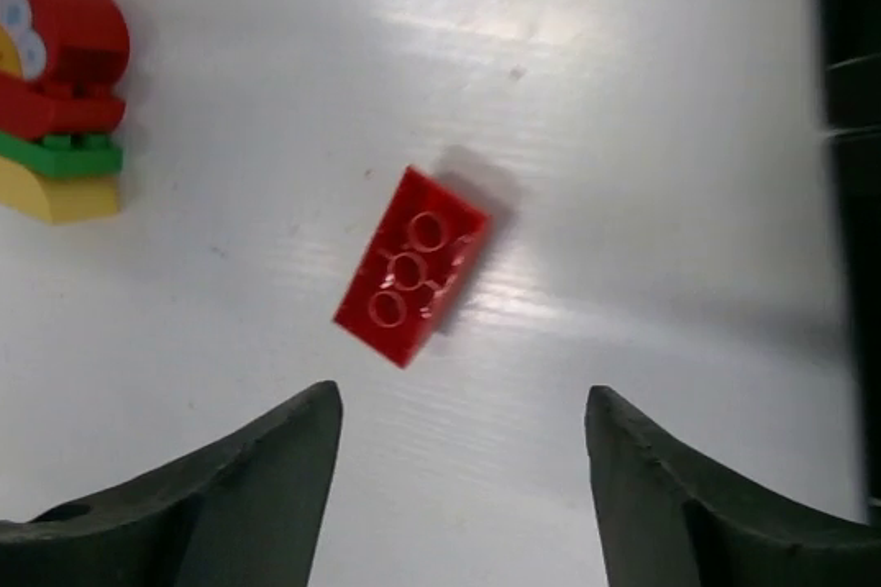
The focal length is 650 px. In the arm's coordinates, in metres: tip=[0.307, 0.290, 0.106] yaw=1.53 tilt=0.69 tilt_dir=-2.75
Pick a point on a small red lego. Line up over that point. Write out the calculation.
Small red lego: pixel (429, 238)
Spot straight below the gripper: (550, 313)
Gap right in the picture ≈ -0.037 m
Gap up in the picture ≈ 0.028 m
Picture right, in the arm's axes = (cos(yaw), sin(yaw)) = (cos(1.53), sin(1.53)) = (0.041, 0.999)
Picture up, in the arm's axes = (-sin(yaw), cos(yaw)) = (-0.999, 0.041)
Move = gap right × picture right + gap up × picture up = -0.037 × (0.041, 0.999) + 0.028 × (-0.999, 0.041) = (-0.029, -0.036) m
New position = tip + move = (0.307, 0.290) + (-0.029, -0.036) = (0.278, 0.254) m
Distance to move = √((-0.029)² + (-0.036)²) = 0.046 m
Lined up before moving (within 0.02 m)? 0.046 ≥ 0.02, so no
